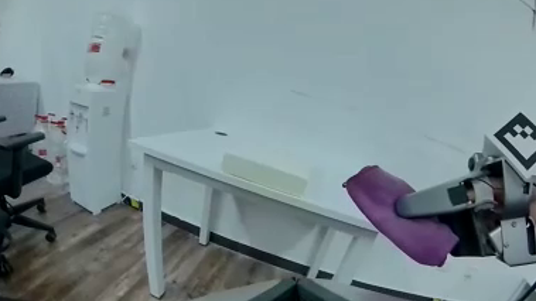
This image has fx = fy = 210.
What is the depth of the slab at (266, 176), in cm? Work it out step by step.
Actual size ≈ 24.4 cm
Edges: (223, 162), (305, 189)
Size in pixels = √((305 - 223)² + (189 - 162)²) = 86 px
Distance from the camera = focal length × actual size / size in pixels = 210 × 24.4 / 86 = 59.6 cm
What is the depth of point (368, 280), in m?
1.318
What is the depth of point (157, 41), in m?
1.087
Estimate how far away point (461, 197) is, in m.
0.191
